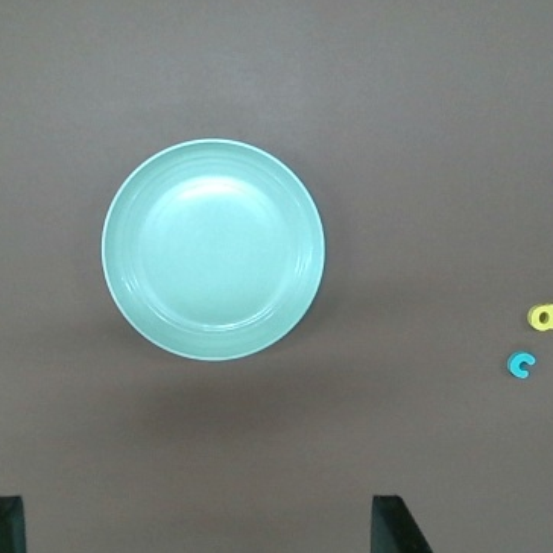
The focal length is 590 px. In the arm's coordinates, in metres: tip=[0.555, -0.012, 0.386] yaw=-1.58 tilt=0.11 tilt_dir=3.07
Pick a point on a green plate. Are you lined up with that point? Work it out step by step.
Green plate: at (213, 251)
Spot straight below the gripper: (228, 273)
Offset right in the image ≈ -0.013 m
Offset up in the image ≈ 0.021 m
Image right, in the arm's axes = (cos(yaw), sin(yaw)) = (cos(-1.58), sin(-1.58)) = (-0.009, -1.000)
Image up, in the arm's axes = (-sin(yaw), cos(yaw)) = (1.000, -0.009)
Move = offset right × image right + offset up × image up = -0.013 × (-0.009, -1.000) + 0.021 × (1.000, -0.009) = (0.021, 0.013) m
Target = tip + move = (0.555, -0.012) + (0.021, 0.013) = (0.576, 0.001) m
Length of the move = √(0.021² + 0.013²) = 0.025 m
Lined up (within 0.02 m)? 0.025 ≥ 0.02, so no
